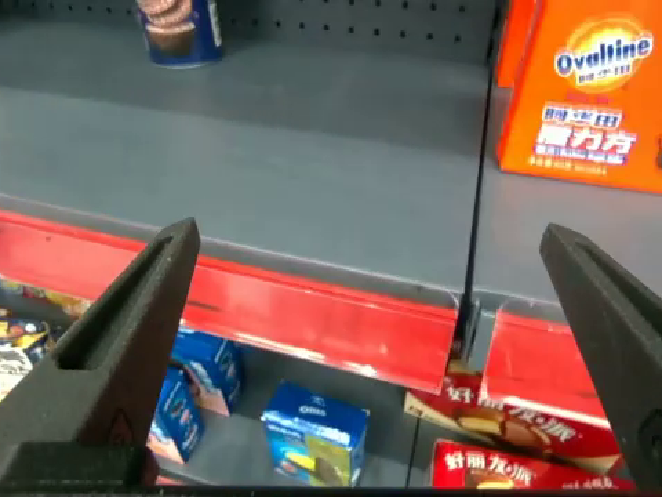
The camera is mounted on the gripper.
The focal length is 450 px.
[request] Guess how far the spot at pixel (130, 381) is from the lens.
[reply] 80 millimeters
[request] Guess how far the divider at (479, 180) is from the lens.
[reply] 240 millimeters
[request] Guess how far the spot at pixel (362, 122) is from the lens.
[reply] 286 millimeters
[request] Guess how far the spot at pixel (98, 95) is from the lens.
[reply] 326 millimeters
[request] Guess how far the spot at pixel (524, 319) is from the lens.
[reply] 167 millimeters
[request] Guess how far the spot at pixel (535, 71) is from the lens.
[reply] 199 millimeters
